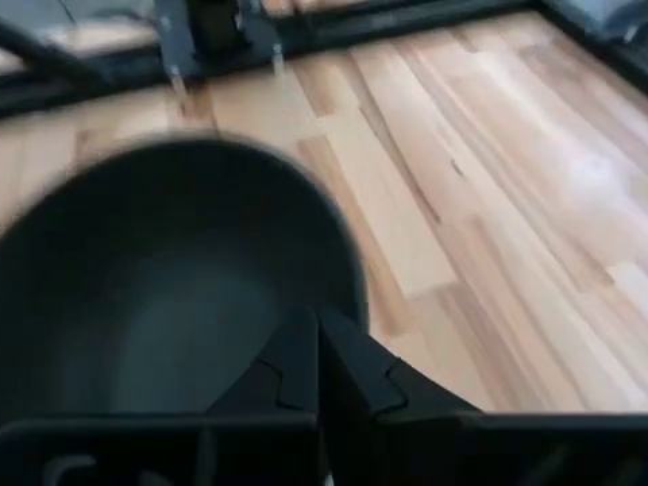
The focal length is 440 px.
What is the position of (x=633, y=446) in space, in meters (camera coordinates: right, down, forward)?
(0.026, 0.017, 0.039)

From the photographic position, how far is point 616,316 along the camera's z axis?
30.0 centimetres

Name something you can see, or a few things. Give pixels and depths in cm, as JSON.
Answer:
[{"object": "black bowl", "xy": [120, 311], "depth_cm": 17.8}]

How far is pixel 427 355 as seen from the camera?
0.280 meters

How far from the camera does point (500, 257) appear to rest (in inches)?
12.90

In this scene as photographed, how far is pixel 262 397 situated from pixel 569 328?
0.939 feet

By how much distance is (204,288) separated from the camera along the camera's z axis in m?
0.181

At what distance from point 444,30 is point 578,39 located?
13.6 centimetres

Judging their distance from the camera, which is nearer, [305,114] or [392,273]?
[392,273]

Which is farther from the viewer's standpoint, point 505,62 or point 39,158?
point 505,62

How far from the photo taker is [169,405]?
163 mm

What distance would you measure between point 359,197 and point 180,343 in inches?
8.74

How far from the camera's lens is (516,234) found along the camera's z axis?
34.1 centimetres

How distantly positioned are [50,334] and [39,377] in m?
0.017

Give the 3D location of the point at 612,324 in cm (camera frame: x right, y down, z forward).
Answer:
(18.2, 5.2, 29.6)

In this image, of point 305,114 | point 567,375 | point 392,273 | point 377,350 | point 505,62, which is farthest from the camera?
point 505,62

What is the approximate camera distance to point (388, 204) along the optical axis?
0.360 meters

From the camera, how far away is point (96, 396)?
163mm
